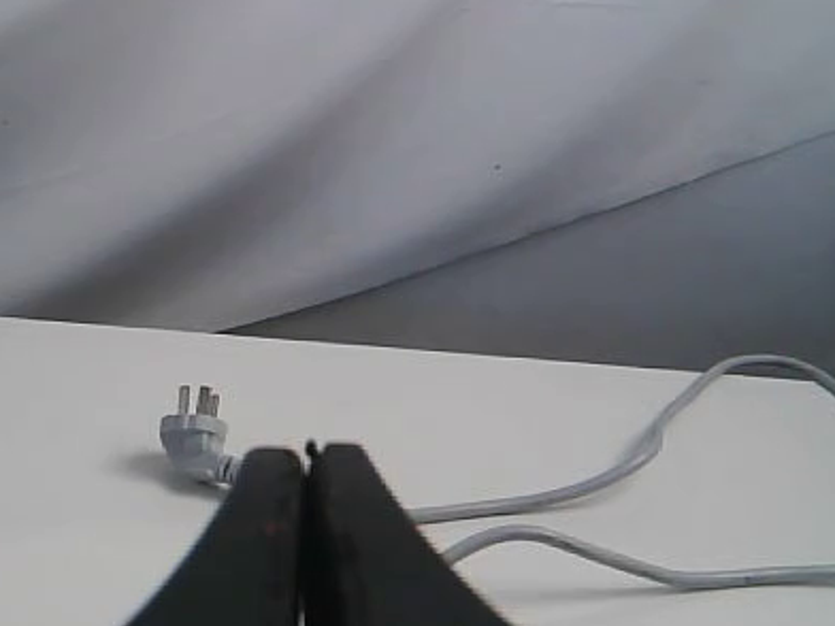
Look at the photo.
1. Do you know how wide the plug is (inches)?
1.3
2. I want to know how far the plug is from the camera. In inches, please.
20.9
